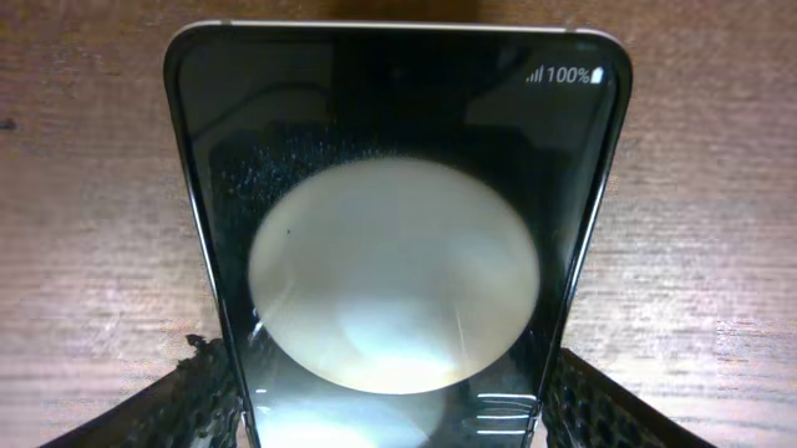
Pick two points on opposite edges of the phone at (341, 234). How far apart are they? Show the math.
Real span ≈ 7.3 cm
Endpoints: (199, 234), (589, 234)
Span in pixels = 589 − 199 = 390 px
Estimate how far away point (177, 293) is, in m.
0.12
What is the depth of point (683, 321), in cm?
11.6
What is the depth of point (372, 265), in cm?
7.5
